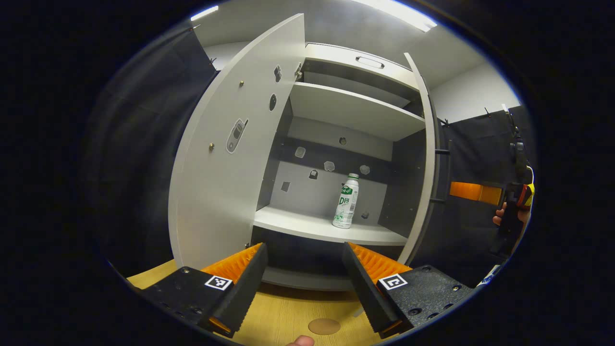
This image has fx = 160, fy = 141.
The surface at 225,226 closer than 0.11m to the lens? Write 1 for yes and 0 for no.
Answer:
0
The surface at 392,144 closer than 1m to the lens? Write 1 for yes and 0 for no.
Answer:
1
The surface at 201,151 closer than 0.06m to the lens? Write 1 for yes and 0 for no.
Answer:
0
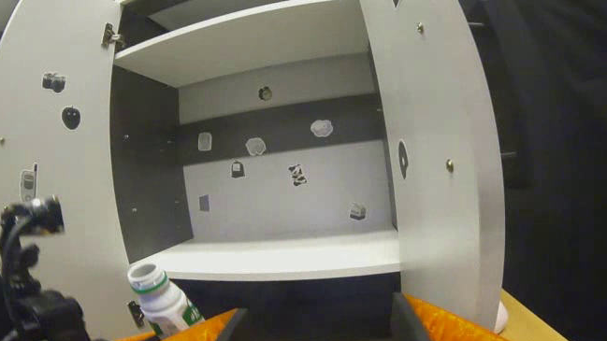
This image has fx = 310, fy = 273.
The surface at 183,273 closer than 0.8m to the lens? Write 1 for yes and 0 for no.
Answer:
1
The surface at 542,47 closer than 2m to the lens? Write 1 for yes and 0 for no.
Answer:
1
The surface at 510,166 closer than 0.51m to the lens? Write 1 for yes and 0 for no.
Answer:
0
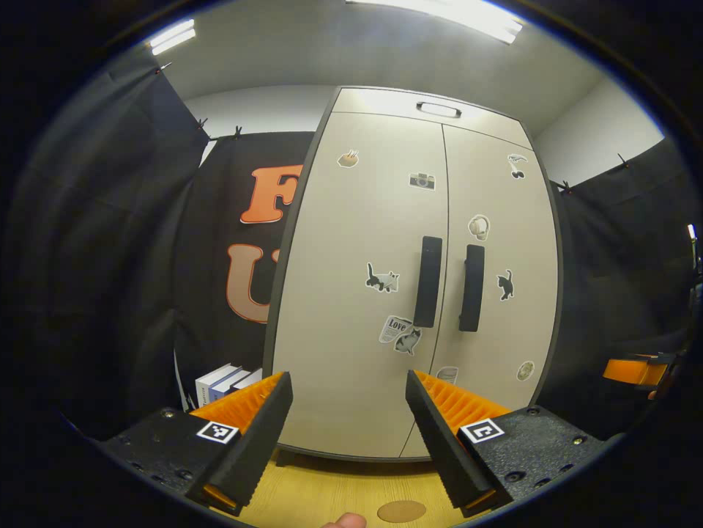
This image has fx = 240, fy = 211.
The surface at 168,173 closer than 1.5m to the lens? Write 1 for yes and 0 for no.
Answer:
1
The tall beige cabinet near 360,292 closer than 0.5m to the lens? Write 1 for yes and 0 for no.
Answer:
1
The surface at 370,161 closer than 0.3m to the lens? Write 1 for yes and 0 for no.
Answer:
0
